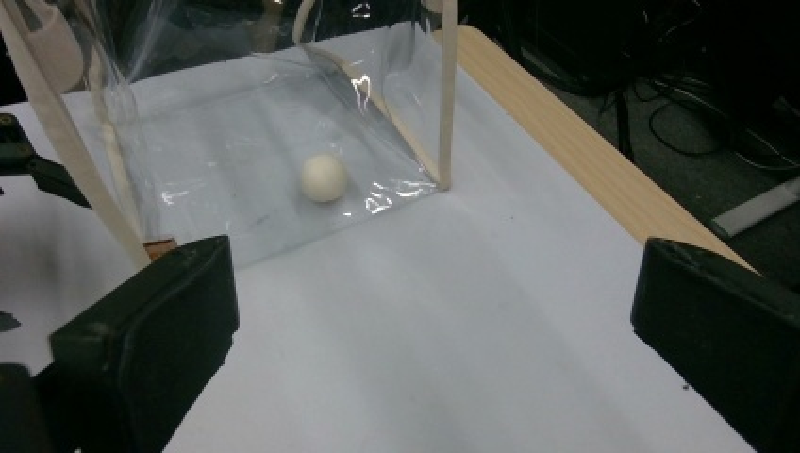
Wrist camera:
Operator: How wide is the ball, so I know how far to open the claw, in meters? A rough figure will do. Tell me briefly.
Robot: About 0.04 metres.
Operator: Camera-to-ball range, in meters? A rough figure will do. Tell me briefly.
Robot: Roughly 0.34 metres from the viewpoint.
